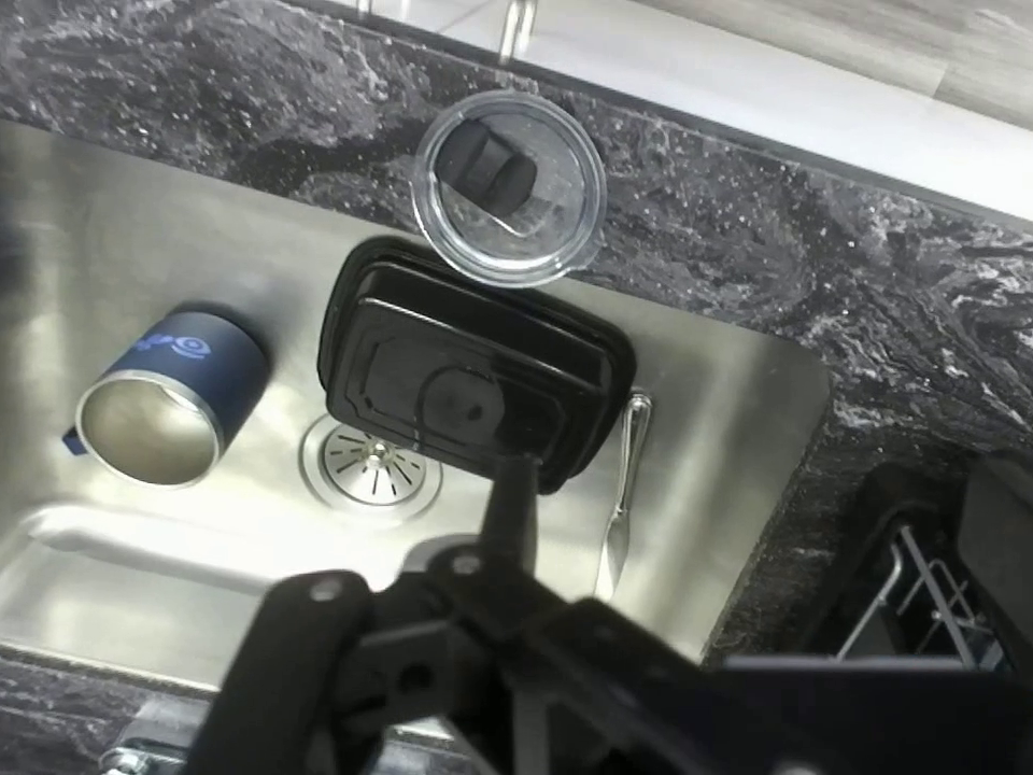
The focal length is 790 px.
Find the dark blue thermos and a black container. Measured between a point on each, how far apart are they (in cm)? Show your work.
Dark blue thermos: at (185, 393), depth ≈ 51.1 cm
Black container: at (469, 377), depth ≈ 55.4 cm
Gap in the image plane ≈ 17.7 cm
Depth gap = 55.4 − 51.1 = 4.3 cm
Straight-line distance = √(gap in the image plane² + depth gap²) = √(17.7² + 4.3²) = 18.2 cm
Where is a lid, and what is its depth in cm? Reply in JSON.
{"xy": [508, 191], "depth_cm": 37.8}
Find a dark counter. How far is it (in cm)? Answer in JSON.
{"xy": [695, 231], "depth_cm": 38.0}
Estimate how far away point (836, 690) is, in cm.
9.2
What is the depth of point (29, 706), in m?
0.68
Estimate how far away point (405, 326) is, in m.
0.53
